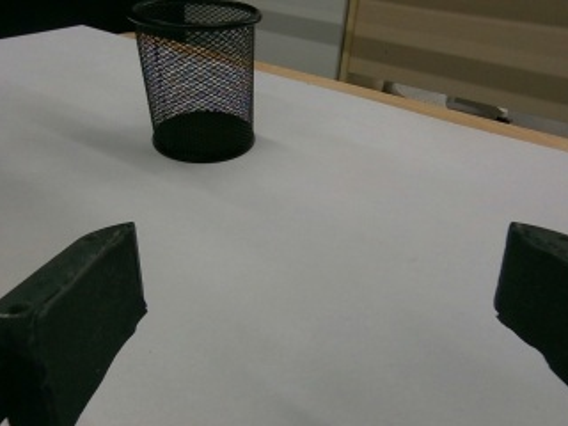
The spot at (82, 96) or the spot at (244, 370), which one's closer?

the spot at (244, 370)

Identify whichever of the spot at (398, 323) and the spot at (220, 407) lies farther from the camera.

the spot at (398, 323)

The spot at (281, 126) — depth? Roughly is fine.

approx. 35 cm

Depth reading at the spot at (430, 405)? Roughly is fine.

approx. 15 cm

Range to the spot at (100, 148)? Roughly is fine.

approx. 30 cm

How far do you reckon the spot at (220, 407) is from the spot at (82, 96)? Roughly is fine.

approx. 35 cm

